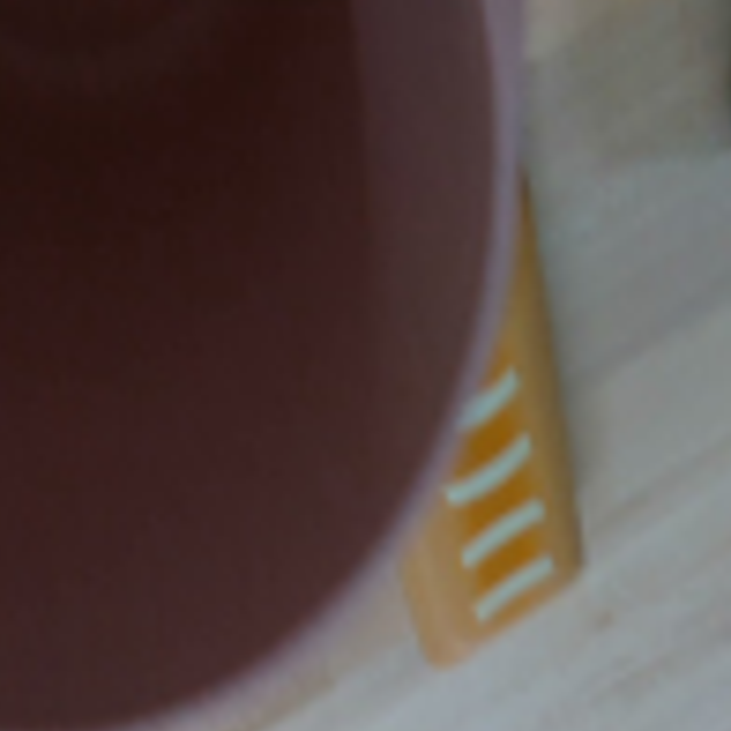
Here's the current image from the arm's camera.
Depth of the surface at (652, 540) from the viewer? around 27.9 centimetres
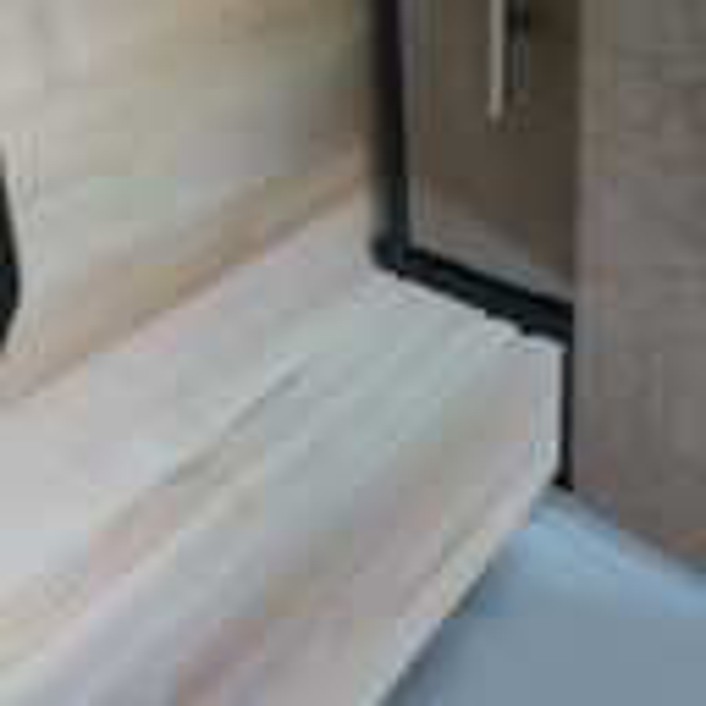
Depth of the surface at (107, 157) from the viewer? around 37.5 centimetres
